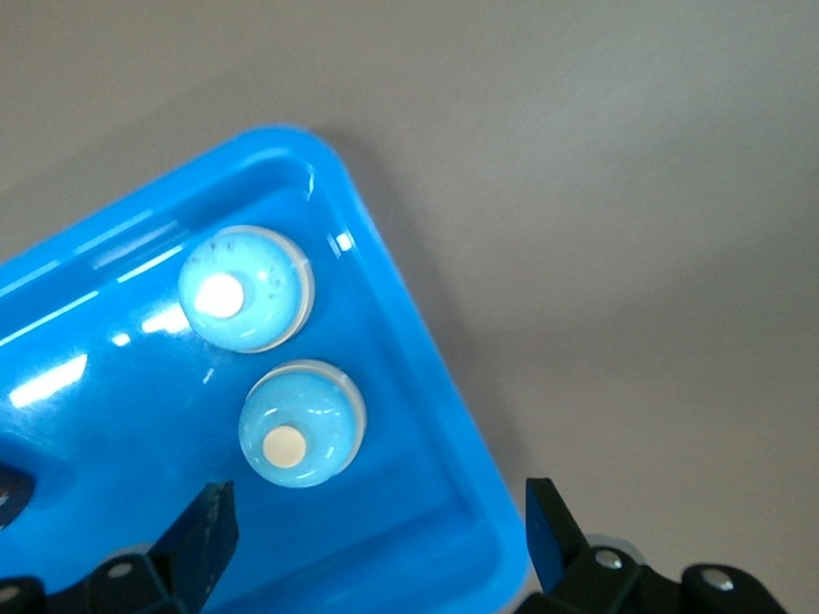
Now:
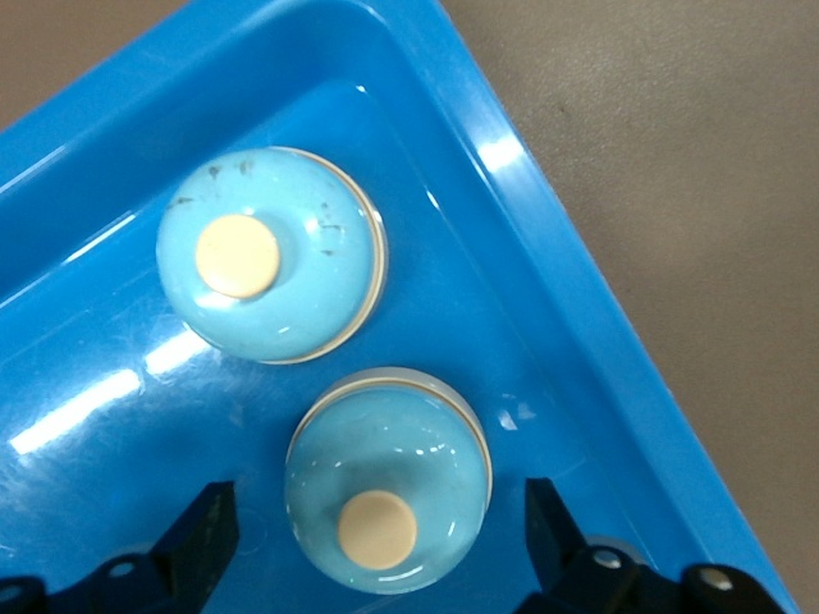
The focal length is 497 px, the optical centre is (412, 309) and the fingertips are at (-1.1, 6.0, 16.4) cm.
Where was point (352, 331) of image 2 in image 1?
[287, 337]
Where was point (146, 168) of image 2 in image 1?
[174, 230]
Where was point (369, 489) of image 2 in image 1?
[283, 424]
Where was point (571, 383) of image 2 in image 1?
[408, 379]
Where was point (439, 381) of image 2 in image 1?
[338, 370]
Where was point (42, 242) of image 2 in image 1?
[107, 269]
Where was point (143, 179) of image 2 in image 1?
[171, 236]
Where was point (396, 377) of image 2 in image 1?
[311, 366]
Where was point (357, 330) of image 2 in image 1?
[293, 335]
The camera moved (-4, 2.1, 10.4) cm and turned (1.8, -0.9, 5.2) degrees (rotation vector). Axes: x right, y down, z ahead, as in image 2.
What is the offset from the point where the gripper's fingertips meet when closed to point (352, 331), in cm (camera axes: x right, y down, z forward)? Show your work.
Match in image 1: (287, 337)
Lens distortion: small
Without the rotation = (287, 337) rotated by (-1.8, 0.9, -5.2) degrees = (299, 363)
Shift in x = 299 − 352 = -53 px
Pixels from centre = 299 − 412 = -113 px
Depth = (focal length × move right − pixels from centre × move ahead) / shift = (497 × (-4) − (-113) × 10.4) / (-53) = (-1988 − (-1175.2)) / (-53) = -812.8 / (-53) = 15.3 cm
Right of the camera = (x − centre x) × depth / focal length = (352 − 412) × 15.3 / 497 = -1.8 cm
Down from the camera = (y − centre y) × depth / focal length = (331 − 309) × 15.3 / 497 = 0.7 cm
From the fingertips = (right, down, depth) − fingertips = (-1.8, 0.7, 15.3) − (-1.1, 6.0, 16.4) = (-0.7, -5.3, -1.1) cm
Between the fingers? no
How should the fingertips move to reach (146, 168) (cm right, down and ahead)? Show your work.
Match in image 1: (174, 230)
Lens distortion: small
Without the rotation = (174, 230) rotated by (-1.8, 0.9, -5.2) degrees = (179, 268)
Shift in y = 268 − 168 = 100 px
Pixels from centre = 268 − 309 = -41 px
Depth = (focal length × move down − pixels from centre × move ahead) / shift = (497 × 2.1 − (-41) × 10.4) / 100 = (1043.7 − (-426.4)) / 100 = 1470.1 / 100 = 14.7 cm
Right of the camera = (x − centre x) × depth / focal length = (146 − 412) × 14.7 / 497 = -7.9 cm
Down from the camera = (y − centre y) × depth / focal length = (168 − 309) × 14.7 / 497 = -4.2 cm
From the fingertips = (right, down, depth) − fingertips = (-7.9, -4.2, 14.7) − (-1.1, 6.0, 16.4) = (-6.8, -10.2, -1.7) cm
Between the fingers? no
